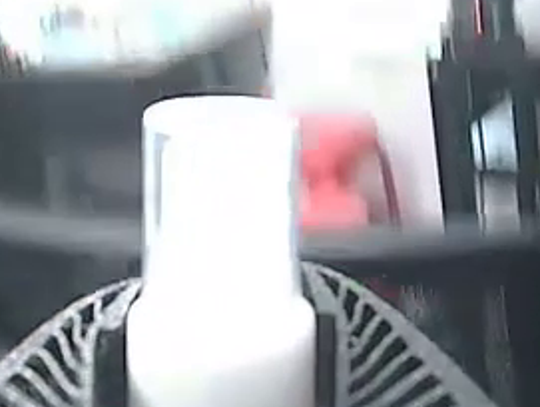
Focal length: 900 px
* **depth of point 369,134 (mm):** 1934
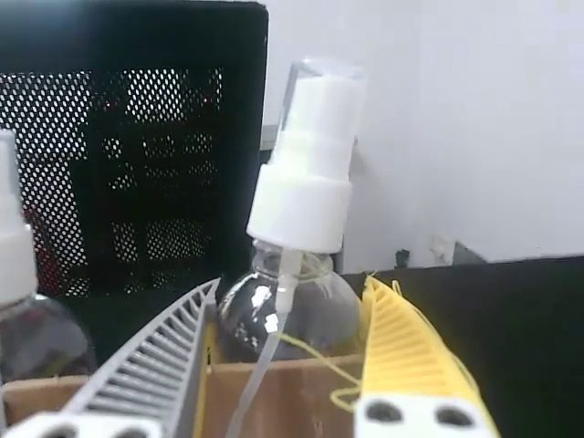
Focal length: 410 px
* **depth of point 366,245 (mm):** 1616
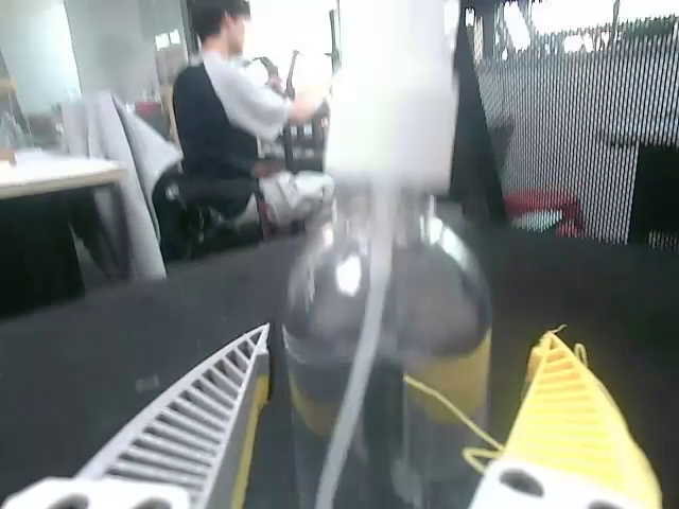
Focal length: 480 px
* **depth of point 17,303 (mm):** 1178
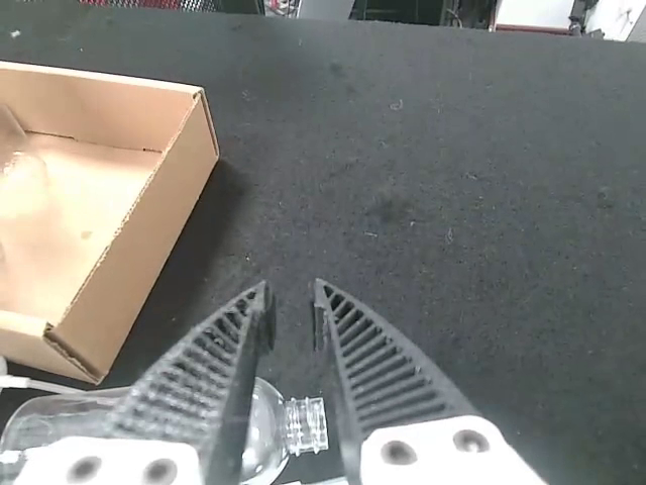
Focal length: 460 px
* **depth of point 166,86 (mm):** 254
